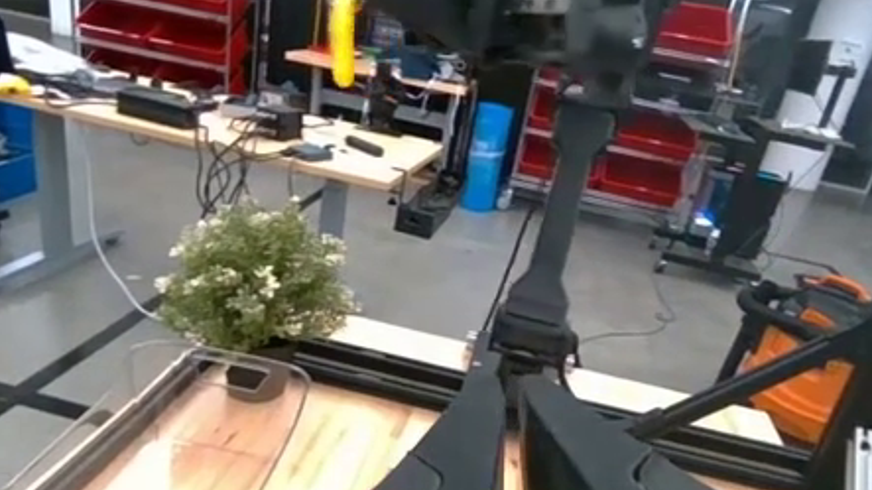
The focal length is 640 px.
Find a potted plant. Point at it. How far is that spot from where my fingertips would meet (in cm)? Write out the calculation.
Where the fingertips would meet: pixel (513, 408), depth: about 11.0 cm
Potted plant: pixel (258, 298), depth: about 61.7 cm
Ahead = object depth - fingertip depth = 61.7 - 11.0 = 50.7 cm
Right of the fingertips: about -19.9 cm
Down from the fingertips: about -1.8 cm
Distance = sqrt(ahead^2 + right^2 + down^2) = sqrt(50.7^2 + (-19.9)^2 + (-1.8)^2) = 54.5 cm
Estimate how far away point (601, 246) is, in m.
4.118
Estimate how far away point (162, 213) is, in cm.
341.4
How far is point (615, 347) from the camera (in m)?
2.868
